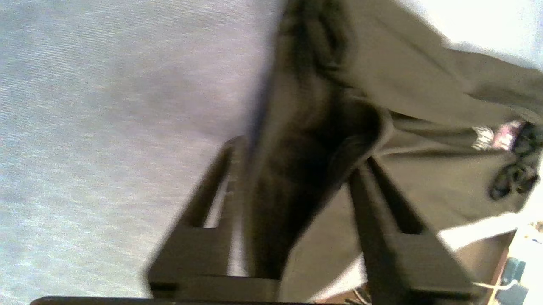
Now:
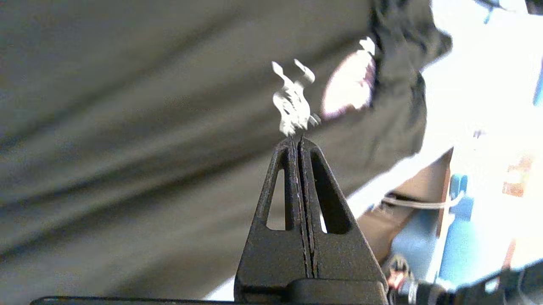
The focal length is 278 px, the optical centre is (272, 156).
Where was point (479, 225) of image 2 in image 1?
out of view
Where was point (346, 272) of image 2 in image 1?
on the gripper
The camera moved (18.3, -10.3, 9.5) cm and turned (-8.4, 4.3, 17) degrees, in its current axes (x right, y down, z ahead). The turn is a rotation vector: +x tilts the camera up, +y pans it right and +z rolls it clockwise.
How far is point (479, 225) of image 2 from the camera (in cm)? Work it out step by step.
Match in image 1: out of view, so can't triangulate
Depth by eye: about 114.2 cm
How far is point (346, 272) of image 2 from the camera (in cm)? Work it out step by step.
Match in image 1: it moves with the camera, so can't triangulate
Depth by eye: about 7.0 cm
